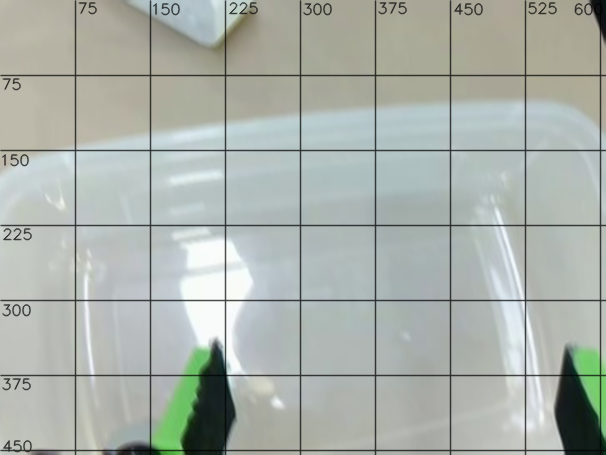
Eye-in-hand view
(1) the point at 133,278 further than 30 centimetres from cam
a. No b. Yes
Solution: b.
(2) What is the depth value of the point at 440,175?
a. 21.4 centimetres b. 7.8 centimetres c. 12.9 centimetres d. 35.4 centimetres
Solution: d.
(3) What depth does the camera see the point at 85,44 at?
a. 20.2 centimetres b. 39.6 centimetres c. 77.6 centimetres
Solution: b.
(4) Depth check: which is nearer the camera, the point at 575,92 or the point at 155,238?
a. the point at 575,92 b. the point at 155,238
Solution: b.
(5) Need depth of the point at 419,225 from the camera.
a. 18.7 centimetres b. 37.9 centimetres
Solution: b.
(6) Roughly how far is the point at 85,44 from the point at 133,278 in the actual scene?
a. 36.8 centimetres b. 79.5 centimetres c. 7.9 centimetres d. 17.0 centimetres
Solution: d.
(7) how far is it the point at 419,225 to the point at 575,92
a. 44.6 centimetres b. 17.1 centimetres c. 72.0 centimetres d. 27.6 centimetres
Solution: b.
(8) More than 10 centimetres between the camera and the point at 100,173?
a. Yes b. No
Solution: a.
